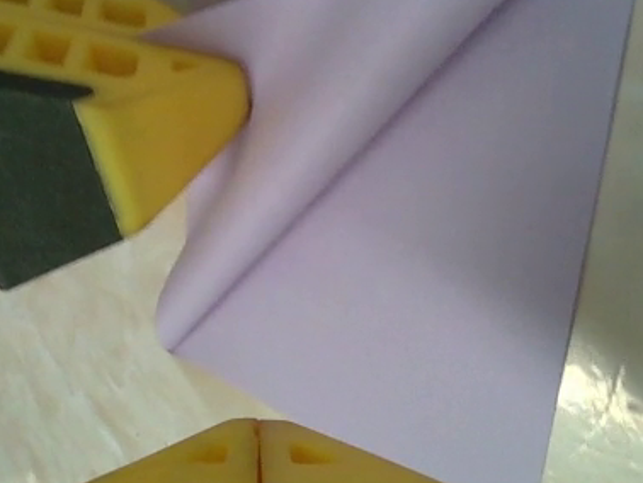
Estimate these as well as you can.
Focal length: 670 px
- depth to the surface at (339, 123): 12.0 centimetres
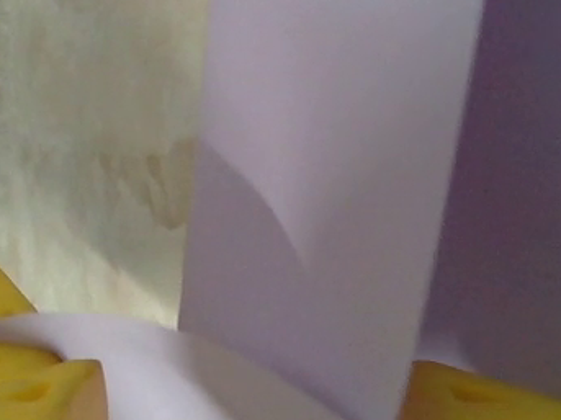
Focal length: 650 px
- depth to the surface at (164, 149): 18.1 centimetres
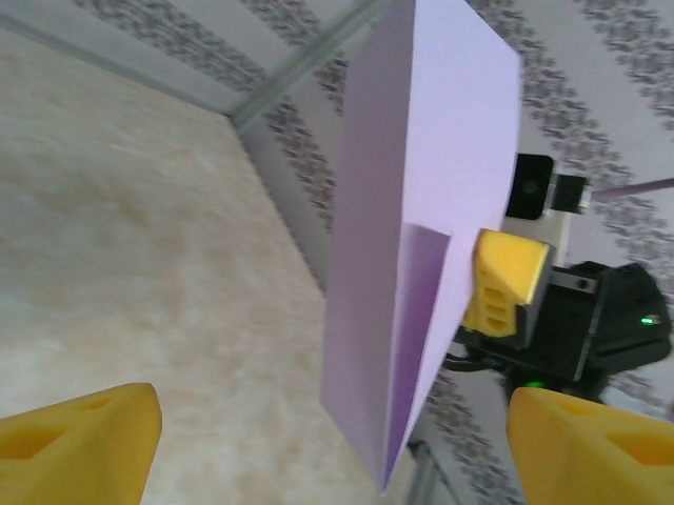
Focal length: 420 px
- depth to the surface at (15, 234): 32.1 centimetres
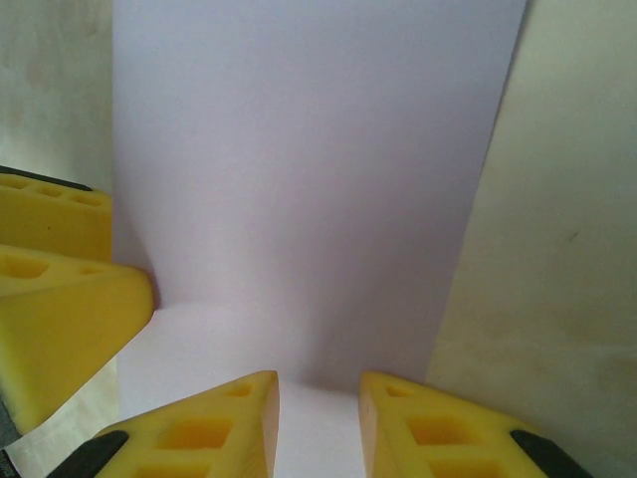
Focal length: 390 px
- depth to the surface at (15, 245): 12.9 centimetres
